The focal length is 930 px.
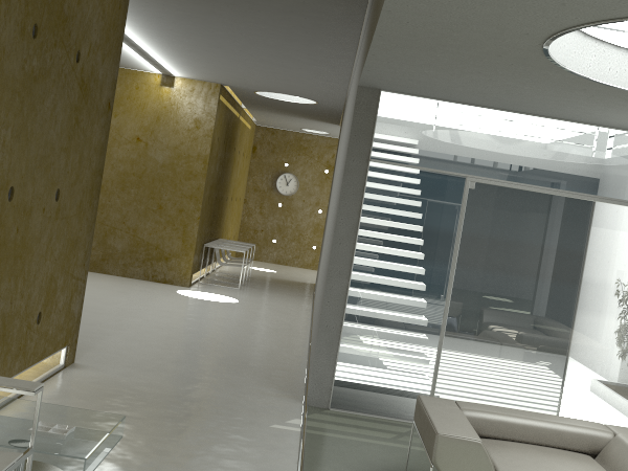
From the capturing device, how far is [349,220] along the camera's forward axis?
7720mm

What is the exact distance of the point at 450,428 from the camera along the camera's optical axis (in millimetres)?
5140

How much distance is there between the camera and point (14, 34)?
532cm

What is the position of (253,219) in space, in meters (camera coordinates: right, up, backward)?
(-1.48, 0.40, -22.82)

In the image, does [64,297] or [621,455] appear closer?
[621,455]

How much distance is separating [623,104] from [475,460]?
2814 millimetres

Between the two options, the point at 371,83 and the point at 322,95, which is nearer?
the point at 371,83

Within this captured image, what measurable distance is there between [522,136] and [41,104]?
12.7 ft

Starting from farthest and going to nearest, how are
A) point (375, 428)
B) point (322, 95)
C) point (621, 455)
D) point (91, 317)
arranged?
point (322, 95), point (91, 317), point (375, 428), point (621, 455)

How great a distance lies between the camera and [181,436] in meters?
6.24

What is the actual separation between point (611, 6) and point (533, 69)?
5.78ft

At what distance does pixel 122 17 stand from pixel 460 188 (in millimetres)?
3154

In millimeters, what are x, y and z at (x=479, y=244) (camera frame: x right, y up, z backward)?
(1377, -74, -7678)

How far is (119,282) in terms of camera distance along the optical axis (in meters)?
14.2

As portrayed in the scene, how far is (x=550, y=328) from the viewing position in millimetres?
7699

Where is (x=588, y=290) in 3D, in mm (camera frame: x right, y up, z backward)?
(2287, -457, -7685)

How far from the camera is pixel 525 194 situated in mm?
7661

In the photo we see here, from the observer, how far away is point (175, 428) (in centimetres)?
642

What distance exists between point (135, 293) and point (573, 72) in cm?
891

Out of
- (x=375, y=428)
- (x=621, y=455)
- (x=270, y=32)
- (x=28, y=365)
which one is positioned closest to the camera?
(x=621, y=455)

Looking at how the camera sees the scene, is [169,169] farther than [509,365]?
Yes

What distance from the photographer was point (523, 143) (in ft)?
25.2

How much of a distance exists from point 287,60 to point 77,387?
5.31 m
